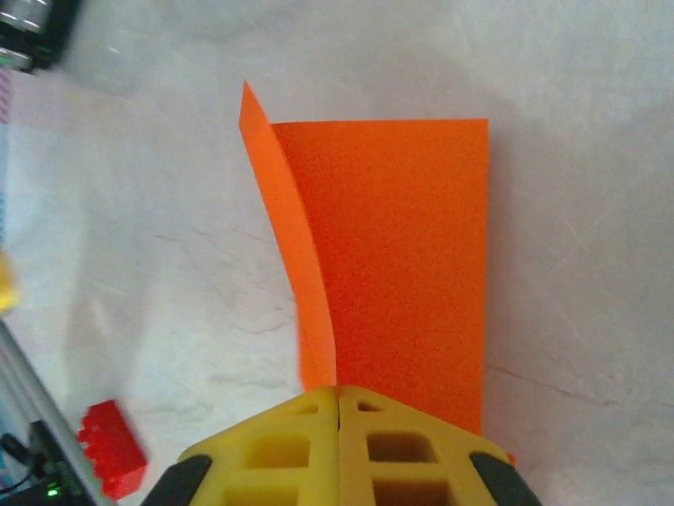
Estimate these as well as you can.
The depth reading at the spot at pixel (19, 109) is 43.2 centimeters.
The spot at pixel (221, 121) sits 22.3 centimeters from the camera.
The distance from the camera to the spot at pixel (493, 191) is 13.7 centimeters.
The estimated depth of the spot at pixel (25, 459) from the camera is 44.2 centimeters.
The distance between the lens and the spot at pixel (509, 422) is 13.7 centimeters.
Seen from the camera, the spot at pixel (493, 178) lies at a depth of 13.6 centimeters.
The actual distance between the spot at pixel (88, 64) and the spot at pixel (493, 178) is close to 33.1 centimeters.
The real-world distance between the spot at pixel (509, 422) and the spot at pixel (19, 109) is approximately 53.1 centimeters.
